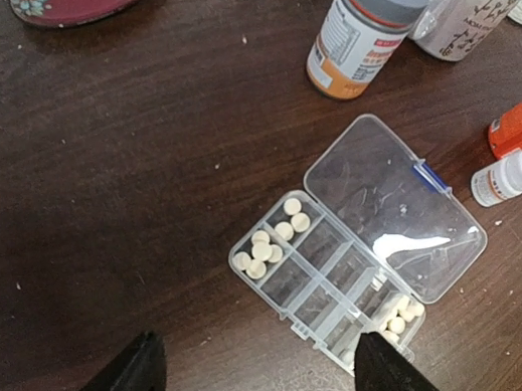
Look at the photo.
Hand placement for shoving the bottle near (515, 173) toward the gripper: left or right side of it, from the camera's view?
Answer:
right
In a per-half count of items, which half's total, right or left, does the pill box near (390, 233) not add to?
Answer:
left
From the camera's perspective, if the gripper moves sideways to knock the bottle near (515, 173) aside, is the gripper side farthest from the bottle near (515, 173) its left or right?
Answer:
left
